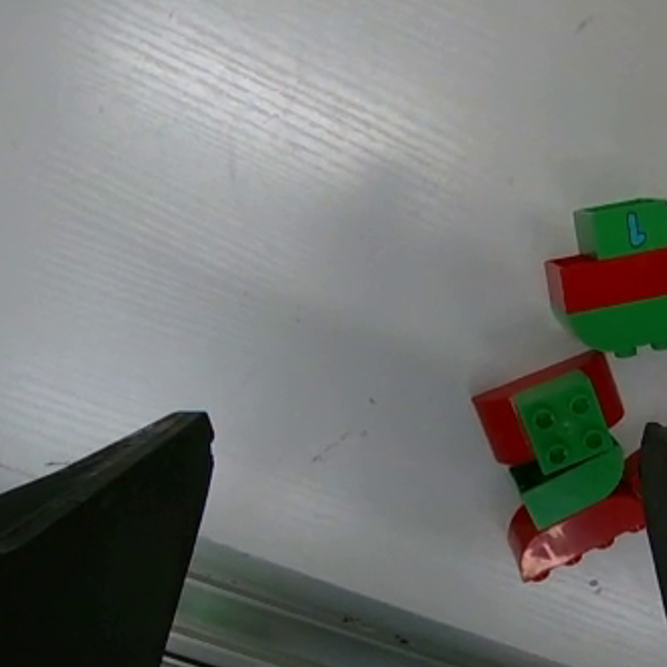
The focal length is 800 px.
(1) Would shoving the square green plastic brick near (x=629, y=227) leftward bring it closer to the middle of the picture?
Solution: Yes
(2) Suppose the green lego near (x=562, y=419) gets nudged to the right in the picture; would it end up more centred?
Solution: No
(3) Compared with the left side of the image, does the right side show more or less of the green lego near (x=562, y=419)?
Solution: More
